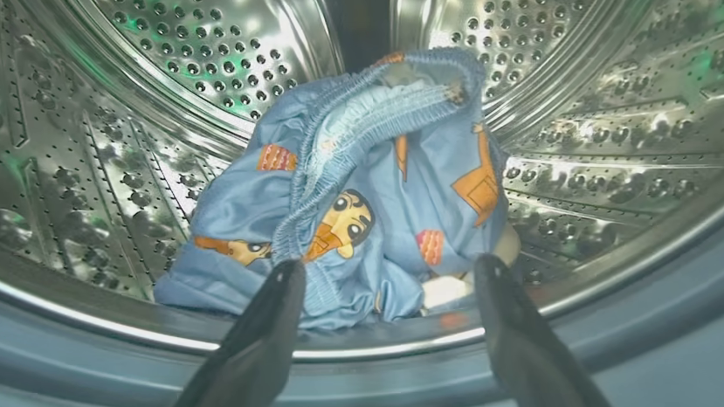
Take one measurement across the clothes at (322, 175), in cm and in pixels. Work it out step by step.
Actual size ≈ 11.3 cm
Edge pixels: (307, 83), (347, 327)
Size in the image = sqrt((347 - 307)^2 + (327 - 83)^2) = 247 px
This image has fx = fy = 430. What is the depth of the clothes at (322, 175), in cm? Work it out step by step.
Depth = focal length * actual size / size in the image = 430 * 11.3 / 247 = 19.7 cm
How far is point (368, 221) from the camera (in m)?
0.19
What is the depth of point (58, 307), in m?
0.14
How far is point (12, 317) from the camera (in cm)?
12.8
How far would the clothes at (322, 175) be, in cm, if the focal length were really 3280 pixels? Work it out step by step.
Depth = focal length * actual size / size in the image = 3280 * 11.3 / 247 = 150.1 cm
